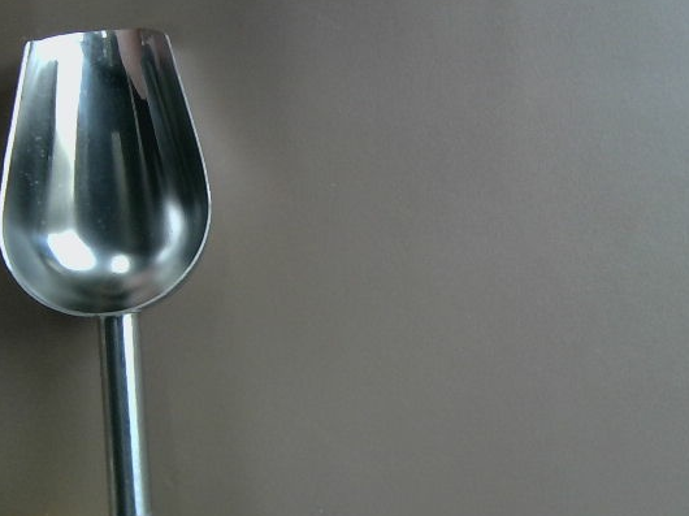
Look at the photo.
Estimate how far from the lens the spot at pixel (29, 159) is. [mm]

287mm

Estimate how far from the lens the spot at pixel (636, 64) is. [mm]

324mm

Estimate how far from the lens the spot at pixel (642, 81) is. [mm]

325mm

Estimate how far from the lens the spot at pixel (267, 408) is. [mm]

329mm

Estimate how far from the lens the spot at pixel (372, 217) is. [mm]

324mm

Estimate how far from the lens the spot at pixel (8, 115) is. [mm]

312mm

